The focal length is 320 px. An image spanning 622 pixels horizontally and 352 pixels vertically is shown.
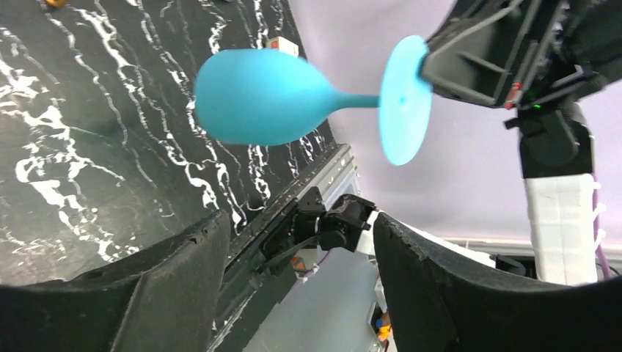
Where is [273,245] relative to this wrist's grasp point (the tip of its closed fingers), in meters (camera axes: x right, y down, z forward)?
(-0.052, 0.094, 0.386)

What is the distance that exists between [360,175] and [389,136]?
64.8 centimetres

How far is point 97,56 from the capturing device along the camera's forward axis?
0.333 m

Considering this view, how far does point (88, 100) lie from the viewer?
1.061 feet

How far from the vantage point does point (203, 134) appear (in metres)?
0.442

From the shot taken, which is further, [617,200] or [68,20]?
[617,200]

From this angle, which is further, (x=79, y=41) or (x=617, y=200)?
(x=617, y=200)

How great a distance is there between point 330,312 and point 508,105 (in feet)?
1.899

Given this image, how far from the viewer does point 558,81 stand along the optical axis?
28.3 centimetres

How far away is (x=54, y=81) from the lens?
300 millimetres

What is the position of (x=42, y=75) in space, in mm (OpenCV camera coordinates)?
(-245, -97, 293)

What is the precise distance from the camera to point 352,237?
1.647 feet

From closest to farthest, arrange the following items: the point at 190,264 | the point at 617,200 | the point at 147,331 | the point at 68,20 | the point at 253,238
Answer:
the point at 147,331 → the point at 190,264 → the point at 68,20 → the point at 253,238 → the point at 617,200

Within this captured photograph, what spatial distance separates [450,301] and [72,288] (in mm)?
74

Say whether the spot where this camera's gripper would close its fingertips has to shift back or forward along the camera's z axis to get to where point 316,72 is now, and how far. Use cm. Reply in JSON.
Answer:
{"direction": "forward", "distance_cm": 8.2}

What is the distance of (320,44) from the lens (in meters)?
0.687

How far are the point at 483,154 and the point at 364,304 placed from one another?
47.0 cm

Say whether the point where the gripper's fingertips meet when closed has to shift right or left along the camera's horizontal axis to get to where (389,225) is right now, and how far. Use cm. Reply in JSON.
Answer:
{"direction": "right", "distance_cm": 3.5}

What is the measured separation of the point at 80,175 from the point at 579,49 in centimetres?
47.0

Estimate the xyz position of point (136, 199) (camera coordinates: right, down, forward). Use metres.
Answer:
(-0.191, 0.023, 0.358)

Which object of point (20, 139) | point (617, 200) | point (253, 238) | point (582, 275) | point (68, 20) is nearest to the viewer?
point (20, 139)

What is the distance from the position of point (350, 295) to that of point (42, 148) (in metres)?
0.670

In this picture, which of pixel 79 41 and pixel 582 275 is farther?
pixel 582 275

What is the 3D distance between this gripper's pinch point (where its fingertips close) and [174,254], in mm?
69

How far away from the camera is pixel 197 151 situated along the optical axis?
431mm

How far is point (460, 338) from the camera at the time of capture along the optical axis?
0.066 m

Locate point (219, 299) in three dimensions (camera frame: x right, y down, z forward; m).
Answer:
(-0.121, 0.171, 0.448)
